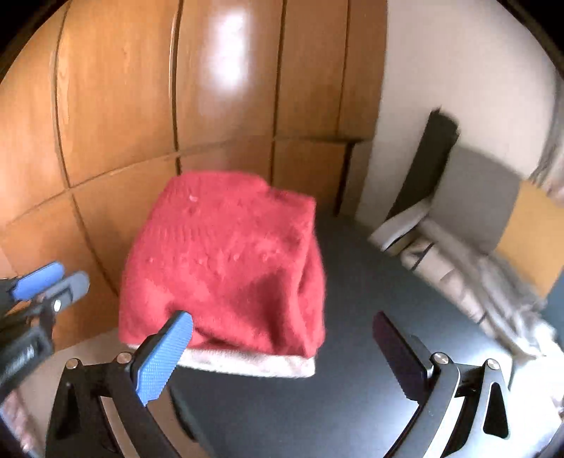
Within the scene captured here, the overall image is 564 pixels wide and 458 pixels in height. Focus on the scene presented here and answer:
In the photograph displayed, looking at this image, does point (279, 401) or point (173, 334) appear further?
point (279, 401)

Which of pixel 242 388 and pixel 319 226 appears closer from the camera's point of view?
pixel 242 388

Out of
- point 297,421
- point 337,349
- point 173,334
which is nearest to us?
point 173,334

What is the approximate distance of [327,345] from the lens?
11.12 inches

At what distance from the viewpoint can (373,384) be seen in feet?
0.755

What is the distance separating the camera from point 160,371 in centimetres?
6.4

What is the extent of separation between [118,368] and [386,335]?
111 millimetres

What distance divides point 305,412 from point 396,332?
210 millimetres

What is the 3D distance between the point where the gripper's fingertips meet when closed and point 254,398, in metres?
0.180

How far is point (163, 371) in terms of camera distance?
66mm

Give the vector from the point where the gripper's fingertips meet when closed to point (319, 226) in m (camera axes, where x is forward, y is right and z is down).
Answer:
(0.401, 0.091, -0.079)

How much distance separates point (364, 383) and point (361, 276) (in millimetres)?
215

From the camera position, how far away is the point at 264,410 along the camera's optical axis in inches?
7.94

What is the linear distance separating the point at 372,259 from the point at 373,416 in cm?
32.3

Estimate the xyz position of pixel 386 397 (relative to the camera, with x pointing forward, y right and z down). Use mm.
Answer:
(212, 143, 211)

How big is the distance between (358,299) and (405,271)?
6.38 inches

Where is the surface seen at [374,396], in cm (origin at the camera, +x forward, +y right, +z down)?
(21.5, 12.4, 20.6)

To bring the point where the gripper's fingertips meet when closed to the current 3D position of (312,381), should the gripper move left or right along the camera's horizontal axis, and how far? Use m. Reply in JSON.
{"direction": "right", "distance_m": 0.038}

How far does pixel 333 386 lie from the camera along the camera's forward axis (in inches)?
9.12

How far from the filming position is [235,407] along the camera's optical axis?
200 millimetres

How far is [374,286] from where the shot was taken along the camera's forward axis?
381 millimetres

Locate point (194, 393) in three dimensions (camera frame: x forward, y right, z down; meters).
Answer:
(0.206, -0.110, 0.189)

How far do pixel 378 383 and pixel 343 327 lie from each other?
0.347ft

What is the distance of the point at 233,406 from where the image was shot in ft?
0.662

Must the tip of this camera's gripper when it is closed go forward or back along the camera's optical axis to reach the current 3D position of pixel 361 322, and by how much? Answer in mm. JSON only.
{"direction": "forward", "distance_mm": 186}

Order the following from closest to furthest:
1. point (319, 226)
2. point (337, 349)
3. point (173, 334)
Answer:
point (173, 334)
point (337, 349)
point (319, 226)
